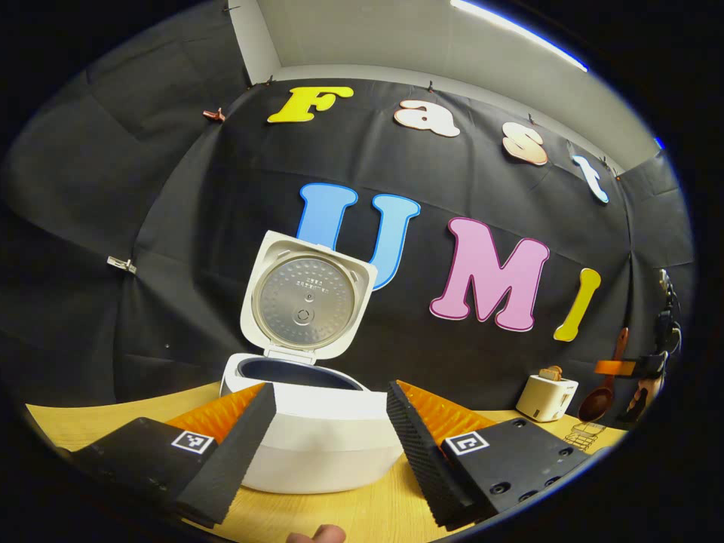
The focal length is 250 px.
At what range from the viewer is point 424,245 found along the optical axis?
2.047ft

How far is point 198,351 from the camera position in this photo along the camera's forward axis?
23.41 inches

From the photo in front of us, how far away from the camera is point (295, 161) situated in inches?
26.66

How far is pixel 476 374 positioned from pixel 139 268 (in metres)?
1.068

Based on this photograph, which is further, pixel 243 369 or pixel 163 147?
pixel 163 147

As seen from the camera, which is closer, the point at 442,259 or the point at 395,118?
the point at 442,259

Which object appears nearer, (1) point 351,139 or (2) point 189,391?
(2) point 189,391

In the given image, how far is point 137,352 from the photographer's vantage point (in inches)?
17.12

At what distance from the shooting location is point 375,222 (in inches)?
25.09

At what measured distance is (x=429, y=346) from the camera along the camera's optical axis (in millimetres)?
616

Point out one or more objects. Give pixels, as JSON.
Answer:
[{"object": "toaster", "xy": [546, 397]}, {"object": "wooden spoon", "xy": [600, 393]}, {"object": "rice cooker", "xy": [314, 434]}, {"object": "wooden table", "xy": [77, 422]}, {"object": "wire holder", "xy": [581, 435]}]

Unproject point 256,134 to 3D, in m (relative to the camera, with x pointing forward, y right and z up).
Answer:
(0.704, -0.377, 0.591)

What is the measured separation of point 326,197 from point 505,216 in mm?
536

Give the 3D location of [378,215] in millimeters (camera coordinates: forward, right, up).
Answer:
(640, 46, 173)

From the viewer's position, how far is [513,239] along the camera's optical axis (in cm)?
60.1

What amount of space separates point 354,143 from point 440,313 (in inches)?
25.38

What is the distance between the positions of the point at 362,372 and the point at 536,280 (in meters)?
0.595

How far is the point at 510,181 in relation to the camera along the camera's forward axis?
63.1cm
